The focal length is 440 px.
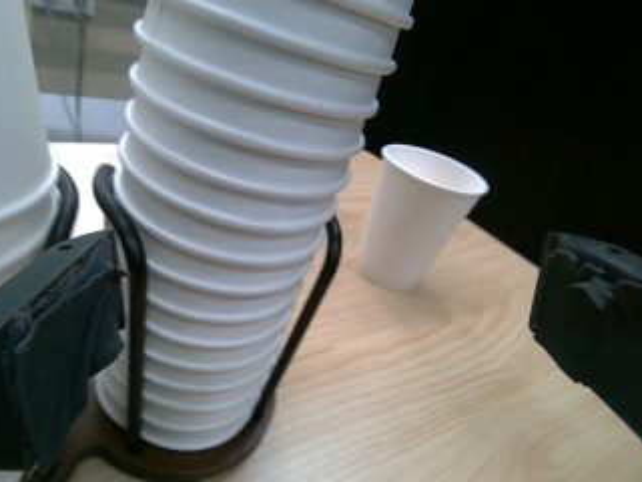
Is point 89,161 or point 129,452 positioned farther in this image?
point 89,161

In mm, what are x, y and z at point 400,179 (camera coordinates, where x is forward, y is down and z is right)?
(348, -48, 61)

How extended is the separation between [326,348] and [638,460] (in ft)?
0.738

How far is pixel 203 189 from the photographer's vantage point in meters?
0.134

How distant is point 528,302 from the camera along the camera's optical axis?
1.505 feet

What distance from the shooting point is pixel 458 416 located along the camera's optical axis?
0.295 m

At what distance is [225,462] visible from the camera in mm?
209

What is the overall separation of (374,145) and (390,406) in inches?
60.33

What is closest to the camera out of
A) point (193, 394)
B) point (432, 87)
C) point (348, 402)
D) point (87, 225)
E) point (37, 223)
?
point (37, 223)

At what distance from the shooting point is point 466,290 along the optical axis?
1.445 feet

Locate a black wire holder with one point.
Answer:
[129,264]

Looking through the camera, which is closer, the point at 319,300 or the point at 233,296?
the point at 233,296

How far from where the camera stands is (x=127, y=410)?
0.189 meters

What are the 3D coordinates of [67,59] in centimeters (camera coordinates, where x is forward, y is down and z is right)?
(134.9, -59.5, -83.1)

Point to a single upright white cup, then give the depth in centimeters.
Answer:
(414,213), 35.4 centimeters

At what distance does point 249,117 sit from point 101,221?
280mm

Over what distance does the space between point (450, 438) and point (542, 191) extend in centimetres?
108.3

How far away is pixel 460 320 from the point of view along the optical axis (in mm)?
394

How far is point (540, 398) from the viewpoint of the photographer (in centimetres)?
33.8
